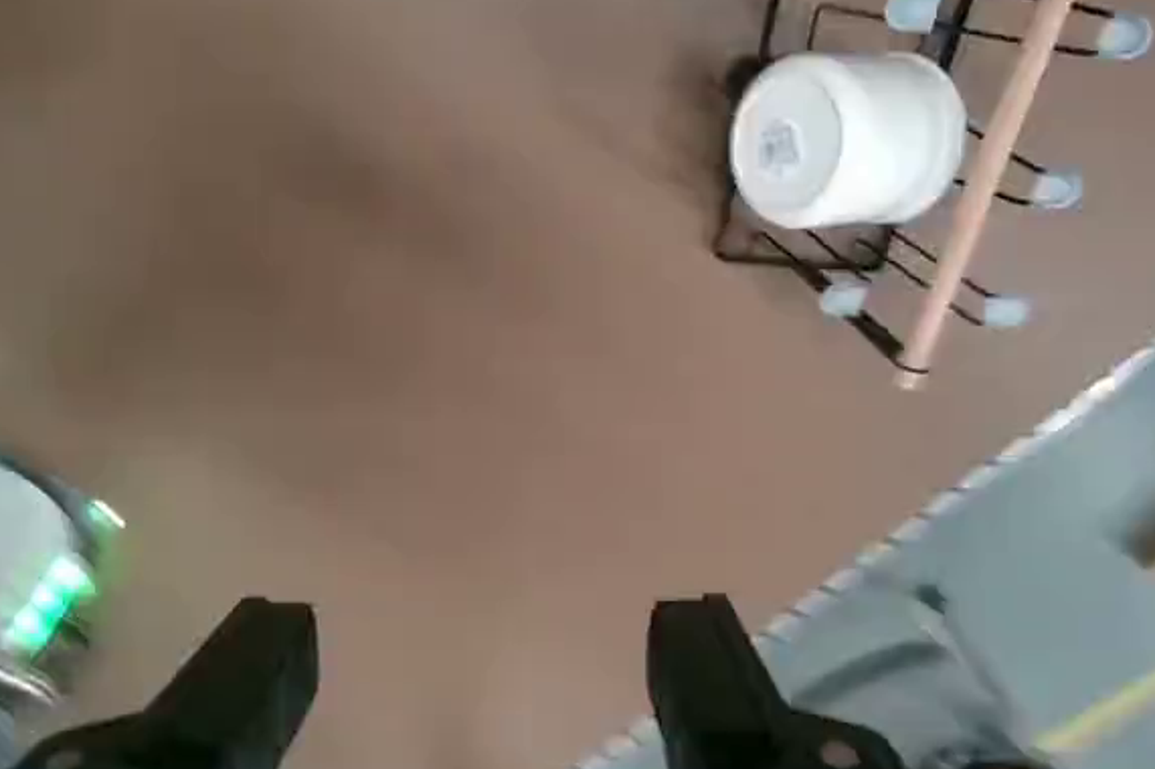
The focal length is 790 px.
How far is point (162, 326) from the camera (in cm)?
56.8
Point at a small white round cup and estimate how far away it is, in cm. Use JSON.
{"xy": [848, 140], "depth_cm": 37.5}
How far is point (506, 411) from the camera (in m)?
0.63
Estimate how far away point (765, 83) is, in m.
0.40
